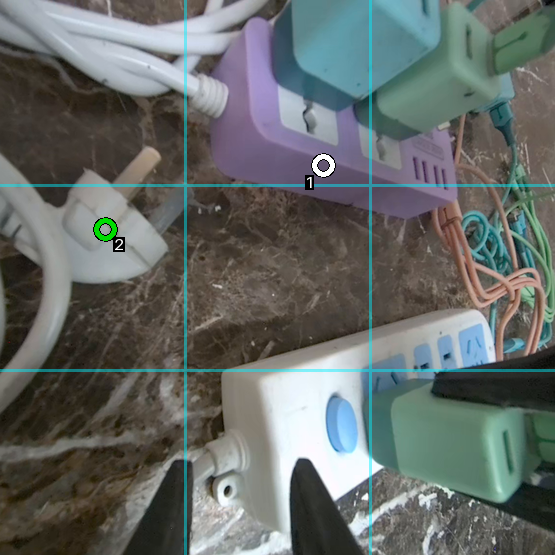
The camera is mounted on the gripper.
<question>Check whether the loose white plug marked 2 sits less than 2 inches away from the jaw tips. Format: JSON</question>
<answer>{"estimate": false}</answer>
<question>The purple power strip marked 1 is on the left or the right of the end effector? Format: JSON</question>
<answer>{"estimate": "right"}</answer>
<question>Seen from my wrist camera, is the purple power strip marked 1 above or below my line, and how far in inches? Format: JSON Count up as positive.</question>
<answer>{"up_in": 2.7}</answer>
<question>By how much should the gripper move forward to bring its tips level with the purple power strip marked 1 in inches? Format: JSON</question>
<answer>{"estimate_in": 3.6}</answer>
